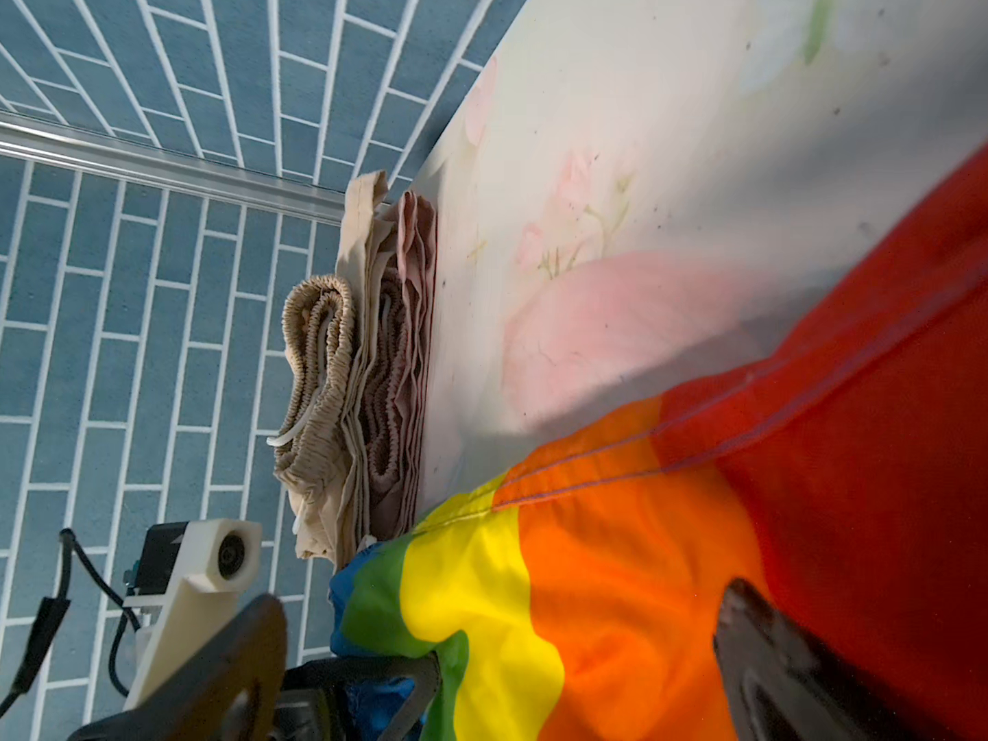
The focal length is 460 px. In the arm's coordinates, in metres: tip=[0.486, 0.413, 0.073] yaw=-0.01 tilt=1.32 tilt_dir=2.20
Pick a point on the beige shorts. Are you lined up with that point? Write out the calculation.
Beige shorts: at (315, 345)
Spot straight below the gripper: (644, 604)
Offset right in the image ≈ -0.245 m
Offset up in the image ≈ 0.150 m
Image right, in the arm's axes = (cos(yaw), sin(yaw)) = (cos(-0.01), sin(-0.01)) = (1.000, -0.010)
Image up, in the arm's axes = (-sin(yaw), cos(yaw)) = (0.010, 1.000)
Move = offset right × image right + offset up × image up = -0.245 × (1.000, -0.010) + 0.150 × (0.010, 1.000) = (-0.243, 0.152) m
Goal = tip + move = (0.486, 0.413) + (-0.243, 0.152) = (0.243, 0.565) m
Length of the move = √((-0.243)² + 0.152²) = 0.287 m
Lined up (within 0.02 m)? 0.287 ≥ 0.02, so no
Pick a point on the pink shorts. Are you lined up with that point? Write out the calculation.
Pink shorts: at (400, 345)
Spot straight below the gripper: (644, 604)
Offset right in the image ≈ -0.227 m
Offset up in the image ≈ 0.153 m
Image right, in the arm's axes = (cos(yaw), sin(yaw)) = (cos(-0.01), sin(-0.01)) = (1.000, -0.010)
Image up, in the arm's axes = (-sin(yaw), cos(yaw)) = (0.010, 1.000)
Move = offset right × image right + offset up × image up = -0.227 × (1.000, -0.010) + 0.153 × (0.010, 1.000) = (-0.225, 0.155) m
Goal = tip + move = (0.486, 0.413) + (-0.225, 0.155) = (0.261, 0.568) m
Length of the move = √((-0.225)² + 0.155²) = 0.273 m
Lined up (within 0.02 m)? 0.273 ≥ 0.02, so no
